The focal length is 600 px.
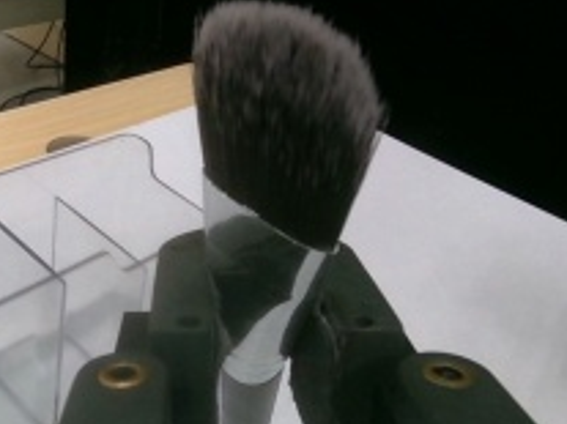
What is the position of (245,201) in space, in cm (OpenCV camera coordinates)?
(-0.5, -0.1, 7.1)

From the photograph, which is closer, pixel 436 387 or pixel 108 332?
pixel 436 387

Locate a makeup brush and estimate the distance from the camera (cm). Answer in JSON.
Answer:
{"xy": [278, 190], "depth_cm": 6.9}

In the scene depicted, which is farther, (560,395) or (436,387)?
(560,395)

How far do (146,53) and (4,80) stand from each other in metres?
0.642

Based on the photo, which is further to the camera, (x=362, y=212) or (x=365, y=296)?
(x=362, y=212)

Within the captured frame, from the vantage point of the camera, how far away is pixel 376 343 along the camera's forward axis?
73 millimetres

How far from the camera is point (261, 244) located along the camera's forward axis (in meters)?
0.074

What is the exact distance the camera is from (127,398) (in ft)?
0.203

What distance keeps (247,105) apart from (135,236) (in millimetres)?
227

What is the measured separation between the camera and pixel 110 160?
26.5 centimetres

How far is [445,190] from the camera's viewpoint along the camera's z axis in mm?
532

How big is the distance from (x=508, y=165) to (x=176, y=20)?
835 mm

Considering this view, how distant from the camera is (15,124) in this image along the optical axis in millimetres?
476

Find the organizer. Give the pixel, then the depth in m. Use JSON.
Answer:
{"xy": [12, 299], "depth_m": 0.172}

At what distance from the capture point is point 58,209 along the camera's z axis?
0.248 metres

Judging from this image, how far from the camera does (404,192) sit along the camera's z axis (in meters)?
0.507

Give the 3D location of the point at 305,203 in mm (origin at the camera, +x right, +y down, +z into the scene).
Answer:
(2, -1, 69)
